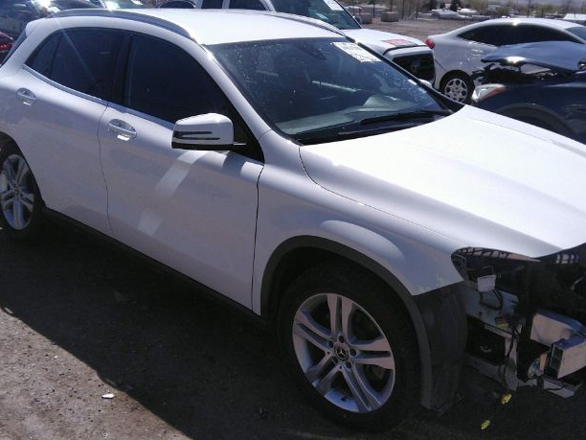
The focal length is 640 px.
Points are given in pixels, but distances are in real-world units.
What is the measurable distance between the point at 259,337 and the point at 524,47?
5.53 meters

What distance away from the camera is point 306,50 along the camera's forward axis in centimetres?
392

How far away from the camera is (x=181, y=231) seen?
3.51m

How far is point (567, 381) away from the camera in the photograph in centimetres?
271

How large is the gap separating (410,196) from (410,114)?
118 centimetres

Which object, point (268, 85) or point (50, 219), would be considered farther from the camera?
point (50, 219)

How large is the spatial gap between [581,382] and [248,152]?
6.03ft

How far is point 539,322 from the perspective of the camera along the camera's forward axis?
2.52 meters

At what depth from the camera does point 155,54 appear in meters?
3.80

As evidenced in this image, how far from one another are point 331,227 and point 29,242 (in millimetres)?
3191

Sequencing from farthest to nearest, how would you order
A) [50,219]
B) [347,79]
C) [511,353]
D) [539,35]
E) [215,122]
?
[539,35]
[50,219]
[347,79]
[215,122]
[511,353]

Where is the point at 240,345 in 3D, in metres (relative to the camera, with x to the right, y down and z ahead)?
(-0.31, 0.76, 3.88)

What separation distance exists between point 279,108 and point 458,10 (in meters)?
50.9

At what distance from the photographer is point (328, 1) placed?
11.6 metres

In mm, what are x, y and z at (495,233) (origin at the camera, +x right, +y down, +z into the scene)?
(794, 53, 2515)

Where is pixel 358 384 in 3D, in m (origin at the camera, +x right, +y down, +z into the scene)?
(0.30, 0.76, 2.97)

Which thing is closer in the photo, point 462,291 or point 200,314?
point 462,291

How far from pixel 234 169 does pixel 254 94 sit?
44cm

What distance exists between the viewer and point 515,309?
256 centimetres

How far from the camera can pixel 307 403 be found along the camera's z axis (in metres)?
3.23

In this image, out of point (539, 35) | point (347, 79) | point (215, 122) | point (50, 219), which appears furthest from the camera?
point (539, 35)

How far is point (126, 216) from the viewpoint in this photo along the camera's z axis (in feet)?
12.7

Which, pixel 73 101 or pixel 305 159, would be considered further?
pixel 73 101
